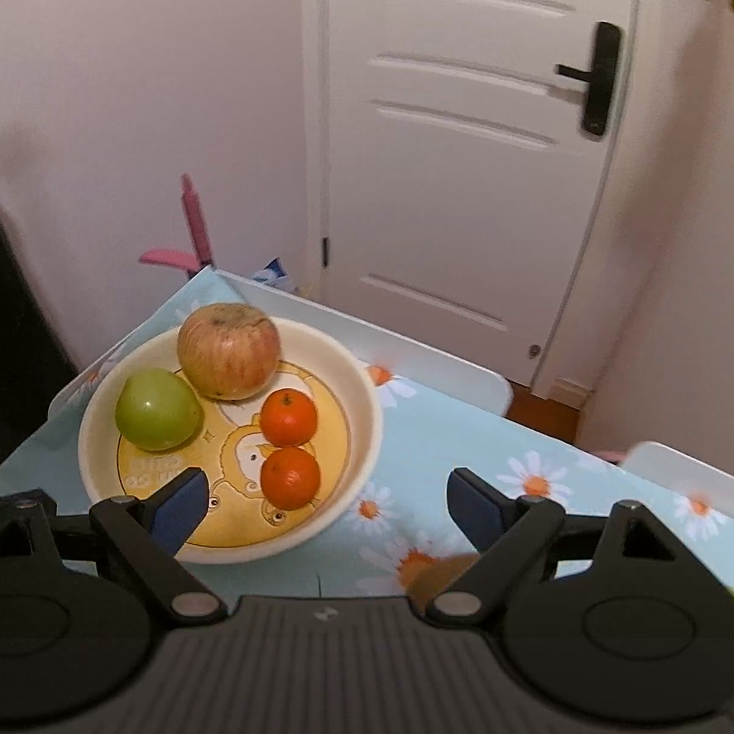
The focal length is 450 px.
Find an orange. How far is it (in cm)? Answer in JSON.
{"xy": [289, 477], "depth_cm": 24.8}
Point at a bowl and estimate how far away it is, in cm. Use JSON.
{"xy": [240, 529], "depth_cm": 25.5}
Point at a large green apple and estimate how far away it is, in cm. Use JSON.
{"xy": [156, 409], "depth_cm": 26.6}
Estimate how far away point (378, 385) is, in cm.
34.3
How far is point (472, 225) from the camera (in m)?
1.116
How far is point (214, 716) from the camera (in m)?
0.036
